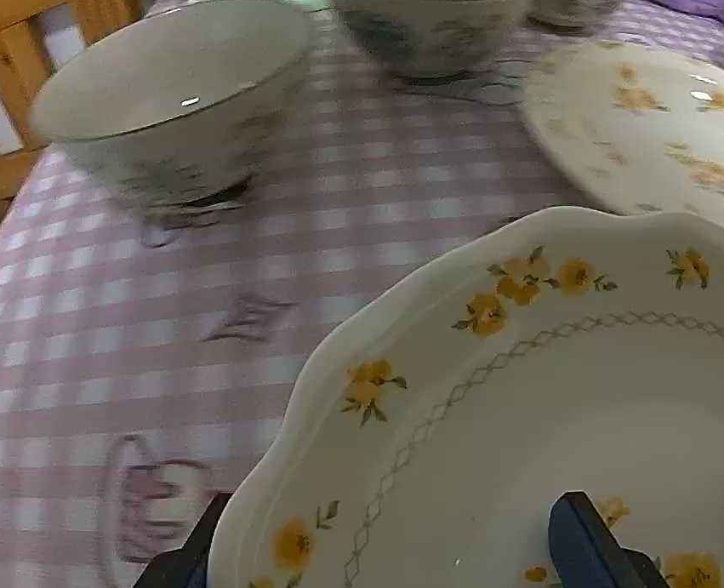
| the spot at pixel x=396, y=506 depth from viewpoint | 10.9cm. |
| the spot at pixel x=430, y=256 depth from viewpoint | 20.6cm. |
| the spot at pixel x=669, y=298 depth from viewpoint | 12.8cm. |
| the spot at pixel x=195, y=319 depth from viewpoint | 19.4cm. |
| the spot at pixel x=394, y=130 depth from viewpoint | 26.3cm. |
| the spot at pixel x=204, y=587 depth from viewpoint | 8.1cm. |
